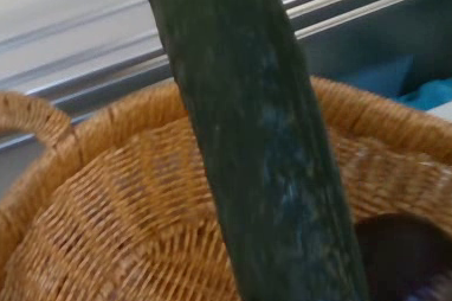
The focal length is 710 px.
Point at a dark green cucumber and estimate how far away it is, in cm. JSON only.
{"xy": [237, 58], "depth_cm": 16.5}
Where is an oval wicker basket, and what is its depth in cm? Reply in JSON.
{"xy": [95, 283], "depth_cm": 37.7}
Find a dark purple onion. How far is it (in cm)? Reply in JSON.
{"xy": [420, 276], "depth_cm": 30.7}
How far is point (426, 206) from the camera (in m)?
0.382
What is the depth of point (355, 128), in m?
0.373
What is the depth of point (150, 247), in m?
0.392
